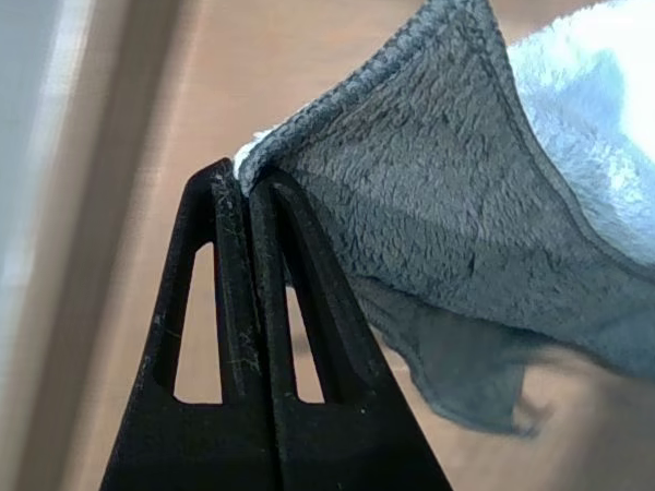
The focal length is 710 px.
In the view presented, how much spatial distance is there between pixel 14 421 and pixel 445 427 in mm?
251

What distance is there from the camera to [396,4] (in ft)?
1.094

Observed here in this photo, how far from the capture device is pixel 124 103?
38.7 centimetres

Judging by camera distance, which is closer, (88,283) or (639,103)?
(639,103)

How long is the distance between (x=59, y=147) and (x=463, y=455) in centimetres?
25.5

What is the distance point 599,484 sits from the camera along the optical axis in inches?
13.07

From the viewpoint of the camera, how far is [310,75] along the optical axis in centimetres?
35.6

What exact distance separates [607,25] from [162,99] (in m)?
0.224

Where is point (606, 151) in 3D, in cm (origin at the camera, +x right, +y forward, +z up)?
(9.1, 26.2, 3.2)

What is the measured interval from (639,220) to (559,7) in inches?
3.90

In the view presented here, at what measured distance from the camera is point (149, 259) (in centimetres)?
41.7

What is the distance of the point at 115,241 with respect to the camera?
1.388 feet

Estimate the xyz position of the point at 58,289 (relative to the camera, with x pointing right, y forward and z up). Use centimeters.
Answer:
(-15.8, 40.0, -2.7)

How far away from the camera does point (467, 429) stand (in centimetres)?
35.2

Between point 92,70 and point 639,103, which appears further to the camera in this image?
point 92,70

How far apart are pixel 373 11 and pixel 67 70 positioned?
0.157 m

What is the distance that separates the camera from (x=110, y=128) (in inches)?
15.22

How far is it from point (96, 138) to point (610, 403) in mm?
278

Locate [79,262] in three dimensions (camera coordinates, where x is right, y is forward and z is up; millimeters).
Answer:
(-147, 406, -10)

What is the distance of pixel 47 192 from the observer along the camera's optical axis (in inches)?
14.59
